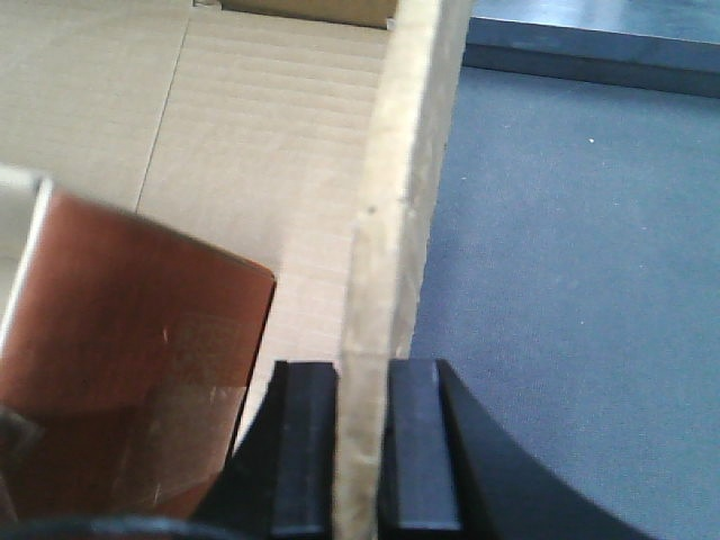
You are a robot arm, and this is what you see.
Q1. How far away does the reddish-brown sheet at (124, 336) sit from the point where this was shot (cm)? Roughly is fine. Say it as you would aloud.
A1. Sixteen centimetres

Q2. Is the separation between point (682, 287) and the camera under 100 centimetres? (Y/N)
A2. Y

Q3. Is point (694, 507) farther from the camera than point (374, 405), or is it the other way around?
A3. Point (694, 507)

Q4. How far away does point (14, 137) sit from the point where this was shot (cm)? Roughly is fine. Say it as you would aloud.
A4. Thirty-one centimetres

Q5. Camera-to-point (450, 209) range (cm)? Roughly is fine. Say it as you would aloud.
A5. Sixty-four centimetres

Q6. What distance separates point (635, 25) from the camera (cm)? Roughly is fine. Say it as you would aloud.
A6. Eighty-one centimetres

